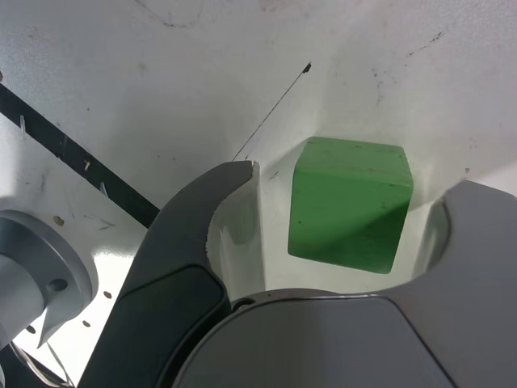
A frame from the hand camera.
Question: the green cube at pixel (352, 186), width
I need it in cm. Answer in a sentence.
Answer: For the green cube at pixel (352, 186), the width is 3.8 cm.

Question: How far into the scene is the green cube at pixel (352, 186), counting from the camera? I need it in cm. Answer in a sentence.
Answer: Measured from the camera, the green cube at pixel (352, 186) is 10.5 cm away.

